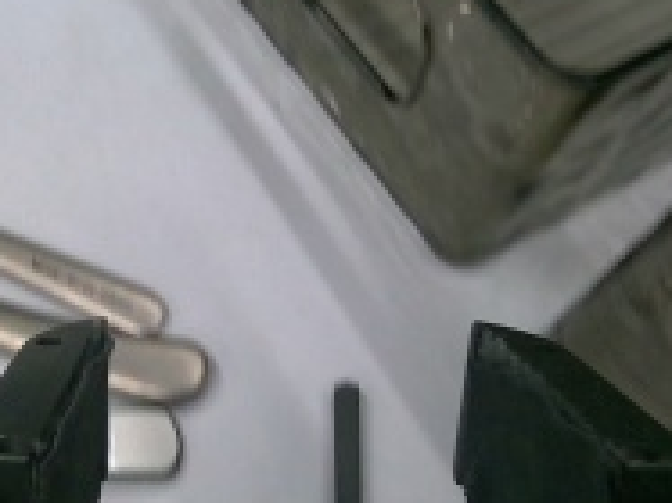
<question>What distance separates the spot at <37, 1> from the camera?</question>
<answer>248mm, roughly.</answer>
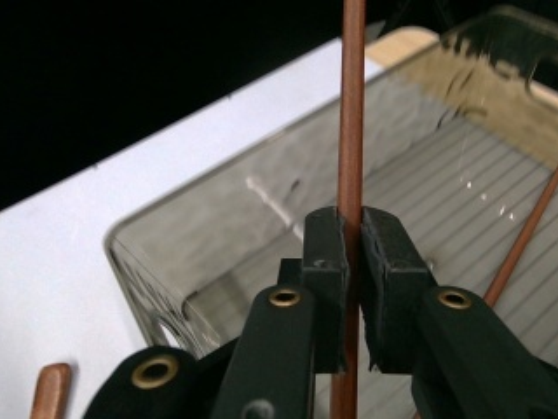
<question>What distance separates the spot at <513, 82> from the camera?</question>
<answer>238mm, roughly.</answer>
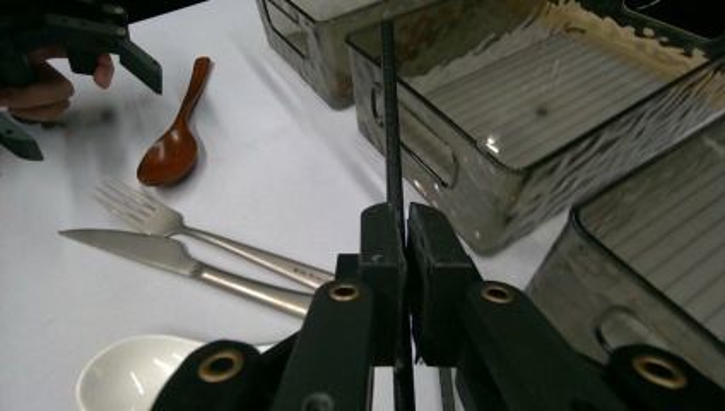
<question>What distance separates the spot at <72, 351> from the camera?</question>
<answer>208mm, roughly.</answer>
